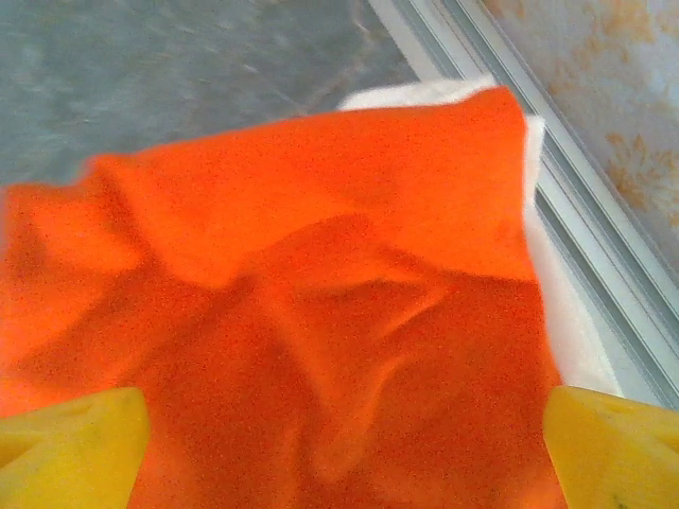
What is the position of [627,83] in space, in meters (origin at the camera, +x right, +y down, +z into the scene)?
(0.131, -0.078, 0.189)

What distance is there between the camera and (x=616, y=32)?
0.597ft

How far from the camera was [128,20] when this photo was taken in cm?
20.4

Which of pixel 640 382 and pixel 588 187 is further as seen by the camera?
pixel 588 187

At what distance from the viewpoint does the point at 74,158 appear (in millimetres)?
195

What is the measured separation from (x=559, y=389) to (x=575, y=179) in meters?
0.16

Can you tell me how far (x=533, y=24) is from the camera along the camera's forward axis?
0.22 metres

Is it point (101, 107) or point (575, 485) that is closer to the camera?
point (575, 485)

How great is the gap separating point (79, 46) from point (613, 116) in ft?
0.88

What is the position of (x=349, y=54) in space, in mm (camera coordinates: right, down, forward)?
(3, -95, 199)

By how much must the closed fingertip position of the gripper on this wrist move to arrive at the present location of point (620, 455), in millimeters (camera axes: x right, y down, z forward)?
(46, -1, -24)

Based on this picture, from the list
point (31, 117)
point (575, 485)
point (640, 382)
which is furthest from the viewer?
point (31, 117)

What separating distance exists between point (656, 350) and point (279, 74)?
0.21m

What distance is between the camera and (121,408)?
3.29 inches

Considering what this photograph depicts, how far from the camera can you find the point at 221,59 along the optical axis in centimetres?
20.0

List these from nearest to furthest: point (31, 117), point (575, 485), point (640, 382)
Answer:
point (575, 485)
point (640, 382)
point (31, 117)

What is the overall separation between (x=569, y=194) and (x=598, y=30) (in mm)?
75

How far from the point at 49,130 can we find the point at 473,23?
0.22m

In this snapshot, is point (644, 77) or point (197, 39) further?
point (197, 39)

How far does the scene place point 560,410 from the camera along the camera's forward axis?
0.09 meters

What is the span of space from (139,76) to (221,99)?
4.3 cm

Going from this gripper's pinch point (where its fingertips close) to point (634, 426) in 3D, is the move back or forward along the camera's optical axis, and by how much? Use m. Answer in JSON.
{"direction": "back", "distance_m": 0.023}

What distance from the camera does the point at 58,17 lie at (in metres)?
0.20

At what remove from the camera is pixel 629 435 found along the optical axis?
6.8 centimetres

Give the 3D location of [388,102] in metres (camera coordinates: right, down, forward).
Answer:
(0.020, -0.066, 0.185)

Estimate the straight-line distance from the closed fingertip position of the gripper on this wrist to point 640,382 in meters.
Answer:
0.16

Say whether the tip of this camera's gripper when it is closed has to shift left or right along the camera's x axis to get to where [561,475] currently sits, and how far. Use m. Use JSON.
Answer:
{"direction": "right", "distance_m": 0.046}
